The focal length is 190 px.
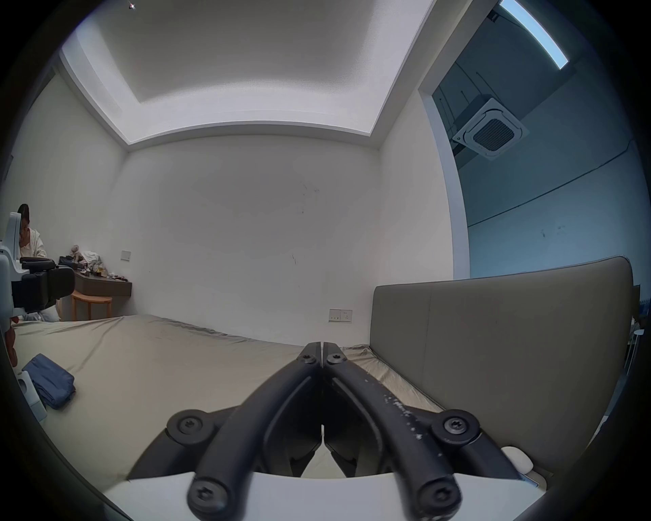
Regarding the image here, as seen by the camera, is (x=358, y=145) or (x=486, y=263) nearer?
(x=358, y=145)

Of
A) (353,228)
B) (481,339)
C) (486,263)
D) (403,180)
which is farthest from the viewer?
(486,263)

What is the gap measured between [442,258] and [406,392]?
2.061ft

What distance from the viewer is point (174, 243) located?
1358mm

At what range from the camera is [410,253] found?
3.562ft

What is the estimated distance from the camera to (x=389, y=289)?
117.3 centimetres

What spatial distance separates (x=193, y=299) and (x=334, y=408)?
65.85 inches

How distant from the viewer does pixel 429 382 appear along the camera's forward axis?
0.61 metres

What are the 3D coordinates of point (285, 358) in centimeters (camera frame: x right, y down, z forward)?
(-24.3, 59.2, 105.7)

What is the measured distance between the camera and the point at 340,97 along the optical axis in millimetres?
1303

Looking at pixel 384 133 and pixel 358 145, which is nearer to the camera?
pixel 384 133

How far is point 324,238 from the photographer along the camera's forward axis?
1526 mm

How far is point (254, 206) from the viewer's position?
1.50 metres

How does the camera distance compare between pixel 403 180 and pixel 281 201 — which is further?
pixel 281 201

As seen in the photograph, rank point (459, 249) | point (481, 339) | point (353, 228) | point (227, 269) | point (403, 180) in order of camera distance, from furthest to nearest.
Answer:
point (353, 228), point (227, 269), point (403, 180), point (459, 249), point (481, 339)

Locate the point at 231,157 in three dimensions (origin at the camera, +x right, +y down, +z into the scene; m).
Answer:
(-0.901, -0.988, 1.535)

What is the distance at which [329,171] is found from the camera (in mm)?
1626

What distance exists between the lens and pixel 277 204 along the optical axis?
1.52m

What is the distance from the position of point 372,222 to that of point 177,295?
180.0cm

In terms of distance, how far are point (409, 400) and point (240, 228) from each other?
1.58 m

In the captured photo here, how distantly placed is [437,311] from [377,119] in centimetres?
159.4

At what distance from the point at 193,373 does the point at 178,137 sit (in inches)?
91.53

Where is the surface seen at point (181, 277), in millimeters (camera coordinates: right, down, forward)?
(-1221, 143, 1328)
